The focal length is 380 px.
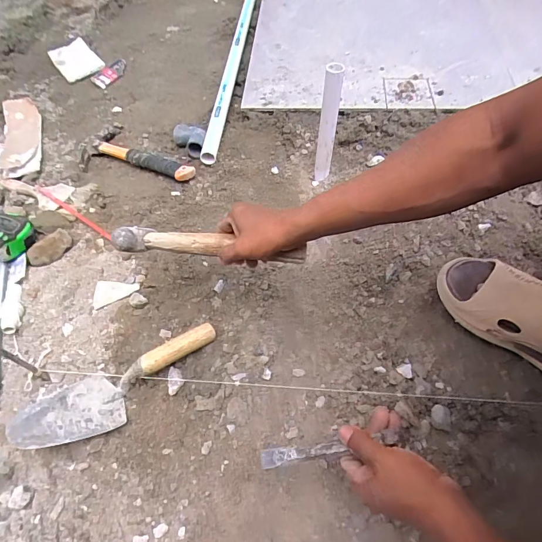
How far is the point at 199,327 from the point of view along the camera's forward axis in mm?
586

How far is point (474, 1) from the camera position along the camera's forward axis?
1.061m

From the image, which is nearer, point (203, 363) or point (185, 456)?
point (185, 456)

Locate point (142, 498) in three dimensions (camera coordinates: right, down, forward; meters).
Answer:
(-0.167, 0.295, 0.489)

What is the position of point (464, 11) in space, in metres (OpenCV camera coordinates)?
(0.525, -0.704, 1.019)

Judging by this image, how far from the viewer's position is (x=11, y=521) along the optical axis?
1.468ft

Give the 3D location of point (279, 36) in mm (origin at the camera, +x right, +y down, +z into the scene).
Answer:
(22, -601, 961)

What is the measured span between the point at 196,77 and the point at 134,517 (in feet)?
3.116

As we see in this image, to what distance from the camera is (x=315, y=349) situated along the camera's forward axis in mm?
603

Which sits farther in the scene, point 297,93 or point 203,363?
point 297,93

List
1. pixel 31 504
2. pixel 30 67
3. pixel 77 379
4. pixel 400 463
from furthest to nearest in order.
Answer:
1. pixel 30 67
2. pixel 77 379
3. pixel 31 504
4. pixel 400 463

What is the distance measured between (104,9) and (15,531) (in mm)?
1285

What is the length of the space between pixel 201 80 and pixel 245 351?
28.62 inches

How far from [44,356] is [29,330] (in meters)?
0.058

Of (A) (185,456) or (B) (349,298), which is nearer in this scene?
(A) (185,456)

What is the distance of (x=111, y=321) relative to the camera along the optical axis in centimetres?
61.9

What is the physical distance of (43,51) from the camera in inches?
39.64

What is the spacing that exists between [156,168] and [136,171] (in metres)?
0.052

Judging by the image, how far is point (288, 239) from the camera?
45.1 cm

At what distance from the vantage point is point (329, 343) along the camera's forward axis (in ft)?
1.945

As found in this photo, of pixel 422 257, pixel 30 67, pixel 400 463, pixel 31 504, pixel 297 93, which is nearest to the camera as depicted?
pixel 400 463

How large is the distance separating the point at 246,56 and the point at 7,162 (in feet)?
2.113

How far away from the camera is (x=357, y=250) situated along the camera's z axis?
0.665 m
